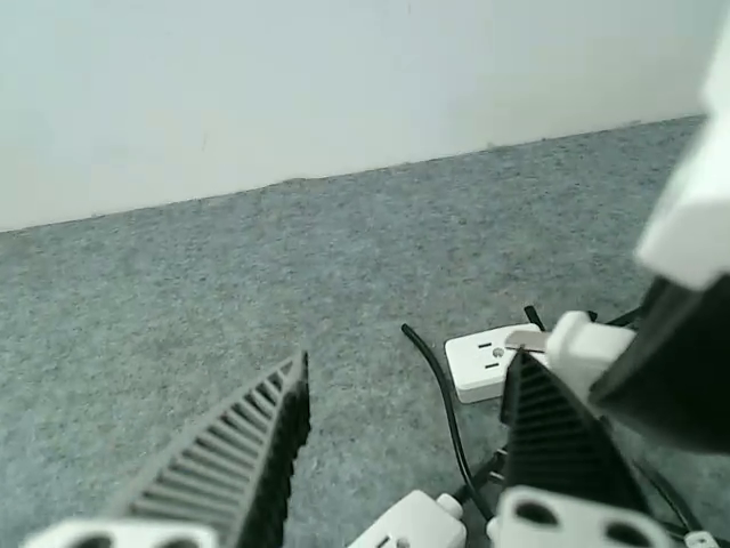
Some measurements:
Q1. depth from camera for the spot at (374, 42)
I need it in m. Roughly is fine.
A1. 0.40

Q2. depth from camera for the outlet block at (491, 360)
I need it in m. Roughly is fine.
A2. 0.26

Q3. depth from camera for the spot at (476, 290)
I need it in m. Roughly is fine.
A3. 0.33

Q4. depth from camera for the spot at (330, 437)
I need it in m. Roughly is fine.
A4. 0.26

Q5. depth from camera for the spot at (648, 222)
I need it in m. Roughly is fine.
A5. 0.35

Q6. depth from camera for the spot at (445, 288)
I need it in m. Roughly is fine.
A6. 0.33

